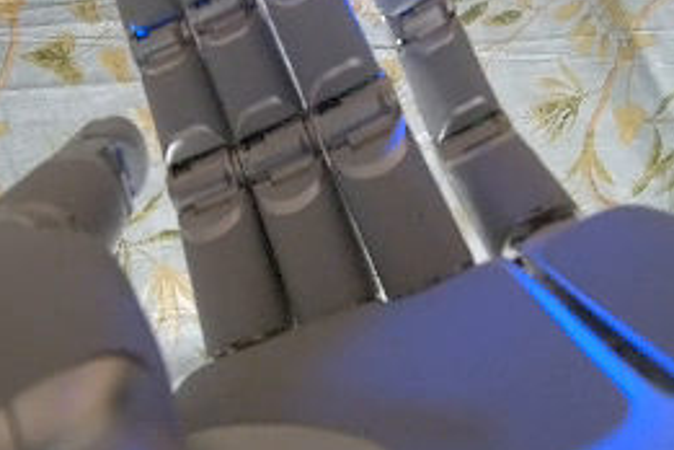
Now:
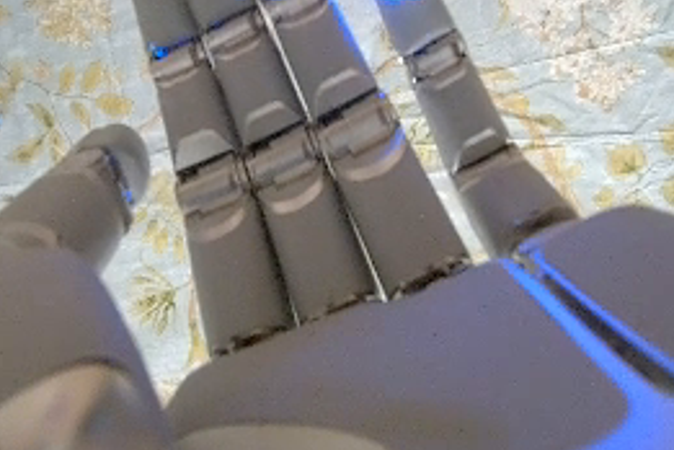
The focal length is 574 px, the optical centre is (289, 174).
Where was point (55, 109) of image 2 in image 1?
out of view
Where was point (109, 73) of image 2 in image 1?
out of view
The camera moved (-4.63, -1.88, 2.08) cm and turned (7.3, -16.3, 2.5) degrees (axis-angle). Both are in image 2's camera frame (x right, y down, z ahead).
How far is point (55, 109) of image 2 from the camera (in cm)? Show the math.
In image 1: out of view, so can't triangulate
Depth by eye ≈ 62.1 cm
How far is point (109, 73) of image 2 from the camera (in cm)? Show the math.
In image 1: out of view, so can't triangulate
Depth by eye ≈ 60.1 cm
